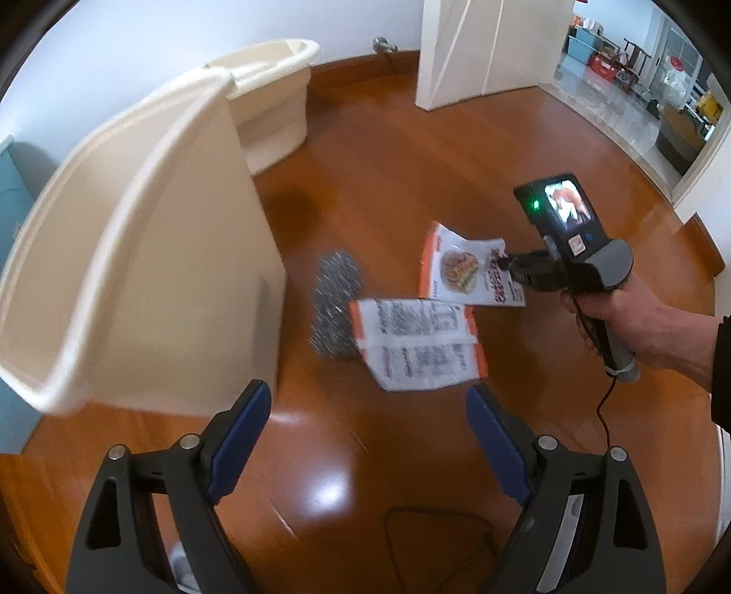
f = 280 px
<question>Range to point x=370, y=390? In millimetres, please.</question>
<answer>Approximately 297 mm.</answer>
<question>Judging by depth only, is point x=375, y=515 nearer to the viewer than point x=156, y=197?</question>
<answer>Nope.</answer>
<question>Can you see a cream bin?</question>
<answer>Yep.</answer>
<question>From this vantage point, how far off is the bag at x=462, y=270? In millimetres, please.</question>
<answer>Approximately 346 mm.</answer>
